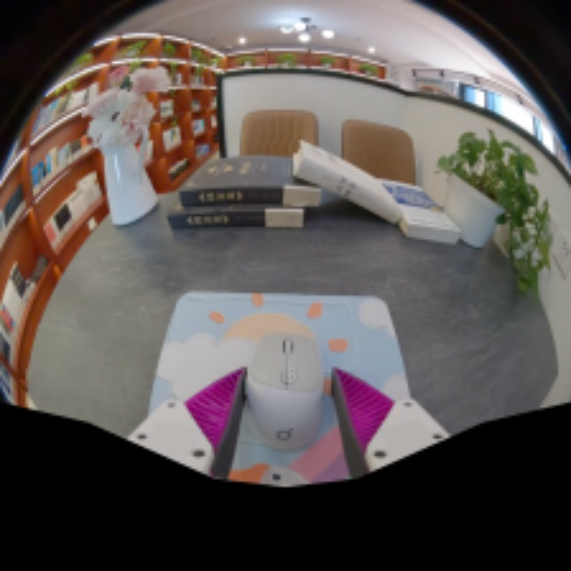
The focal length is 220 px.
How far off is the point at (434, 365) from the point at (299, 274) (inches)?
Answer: 8.0 inches
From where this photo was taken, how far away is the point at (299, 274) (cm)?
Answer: 28.7 centimeters
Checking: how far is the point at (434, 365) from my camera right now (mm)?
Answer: 197 millimeters
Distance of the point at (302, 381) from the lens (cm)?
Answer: 14.9 centimeters
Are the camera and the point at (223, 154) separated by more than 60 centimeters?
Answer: Yes
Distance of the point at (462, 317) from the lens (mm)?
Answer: 238 millimeters
